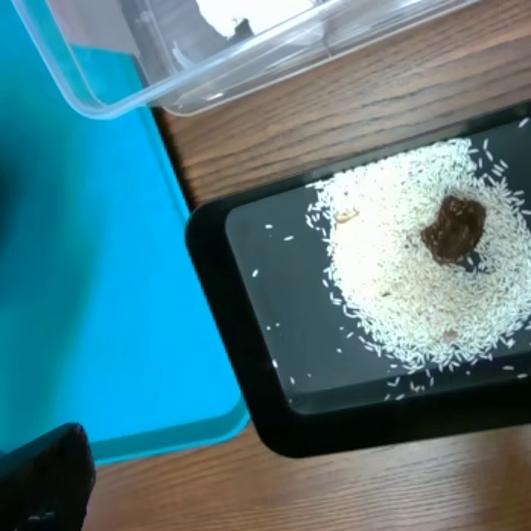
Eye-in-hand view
For a person standing where the camera is and facing the same way, which hand, left or right, is farther from the rice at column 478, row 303? Return JSON. Answer: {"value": "left"}
Does a leftward nudge carry the rice toward the centre or away from the centre of the image? Return JSON. Answer: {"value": "toward the centre"}
